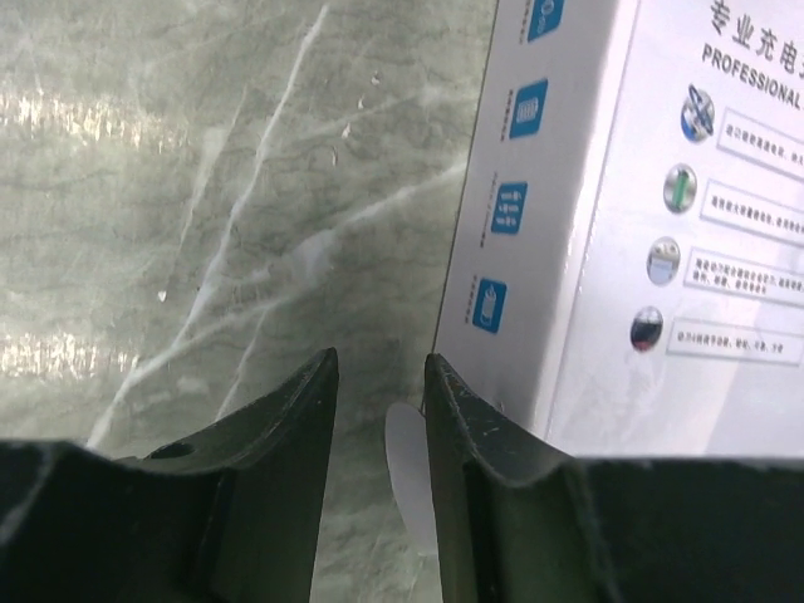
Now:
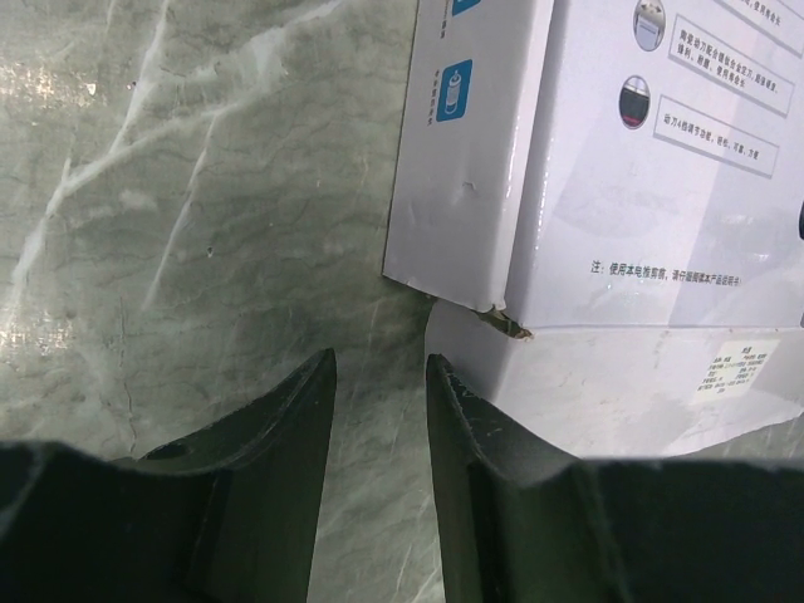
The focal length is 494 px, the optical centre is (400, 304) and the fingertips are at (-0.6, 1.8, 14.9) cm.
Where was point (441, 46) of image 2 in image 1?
[480, 254]
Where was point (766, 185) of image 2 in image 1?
[793, 372]
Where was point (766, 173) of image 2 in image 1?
[793, 363]
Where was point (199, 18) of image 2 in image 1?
[258, 230]
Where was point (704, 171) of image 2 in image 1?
[721, 373]
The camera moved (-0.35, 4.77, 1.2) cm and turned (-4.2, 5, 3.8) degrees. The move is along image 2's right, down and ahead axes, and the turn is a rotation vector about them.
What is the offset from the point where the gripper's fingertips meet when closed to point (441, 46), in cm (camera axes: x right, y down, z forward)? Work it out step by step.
Match in image 1: (480, 254)
Lens distortion: small
Corrected for the turn = (480, 254) rotated by (4.2, -5, -3.8) degrees = (432, 214)
Shift in y = 214 - 46 = 168 px
Pixels from centre = 214 - 304 = -90 px
Depth = (focal length × move down - pixels from centre × move ahead) / shift = (494 × 4.77 - (-90) × 1.2) / 168 = (2356.38 - (-108)) / 168 = 2464.38 / 168 = 14.7 cm
Right of the camera = (x - centre x) × depth / focal length = (441 - 400) × 14.7 / 494 = 1.2 cm
Down from the camera = (y - centre y) × depth / focal length = (46 - 304) × 14.7 / 494 = -7.7 cm
From the fingertips = (right, down, depth) - fingertips = (1.2, -7.7, 14.7) - (-0.6, 1.8, 14.9) = (1.8, -9.5, -0.2) cm
Would closing now pinch that exact spot? no
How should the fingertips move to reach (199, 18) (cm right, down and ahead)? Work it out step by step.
Match in image 1: (258, 230)
Lens distortion: small
Corrected for the turn = (258, 230) rotated by (4.2, -5, -3.8) degrees = (202, 201)
Shift in y = 201 - 18 = 183 px
Pixels from centre = 201 - 304 = -103 px
Depth = (focal length × move down - pixels from centre × move ahead) / shift = (494 × 4.77 - (-103) × 1.2) / 183 = (2356.38 - (-123.6)) / 183 = 2479.98 / 183 = 13.6 cm
Right of the camera = (x - centre x) × depth / focal length = (199 - 400) × 13.6 / 494 = -5.5 cm
Down from the camera = (y - centre y) × depth / focal length = (18 - 304) × 13.6 / 494 = -7.9 cm
From the fingertips = (right, down, depth) - fingertips = (-5.5, -7.9, 13.6) - (-0.6, 1.8, 14.9) = (-4.9, -9.7, -1.3) cm
Would closing now pinch that exact spot? no
